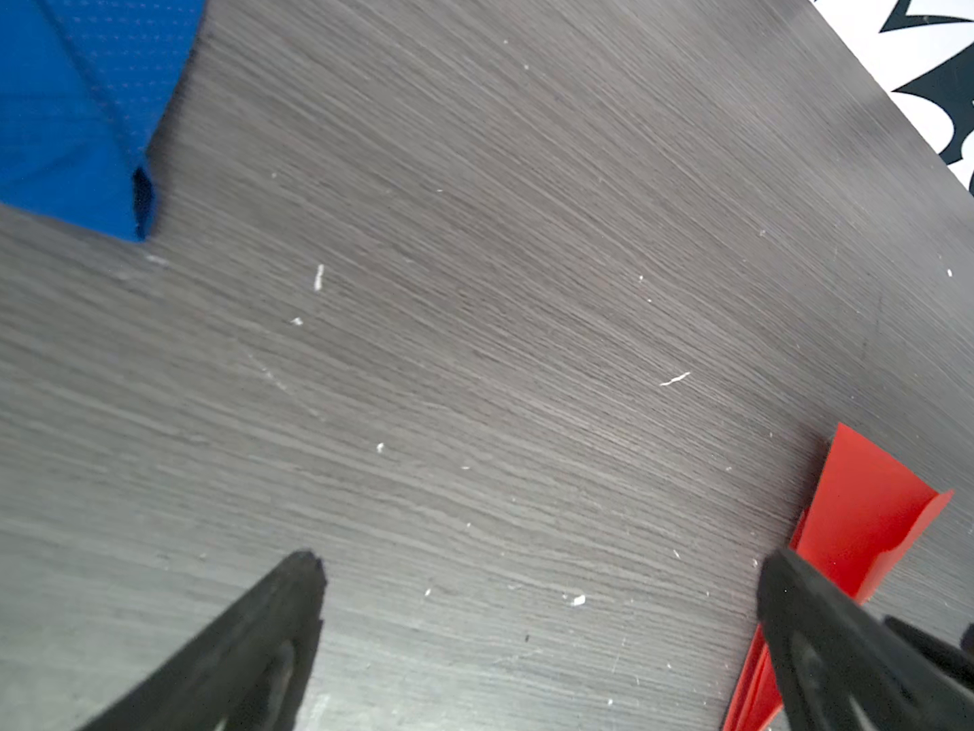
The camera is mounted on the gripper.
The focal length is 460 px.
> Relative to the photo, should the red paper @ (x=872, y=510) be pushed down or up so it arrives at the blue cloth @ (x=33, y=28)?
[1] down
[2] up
[2] up
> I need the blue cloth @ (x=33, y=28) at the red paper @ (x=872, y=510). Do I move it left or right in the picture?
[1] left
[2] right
[2] right
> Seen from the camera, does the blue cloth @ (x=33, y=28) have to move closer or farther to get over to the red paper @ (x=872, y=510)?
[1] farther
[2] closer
[1] farther
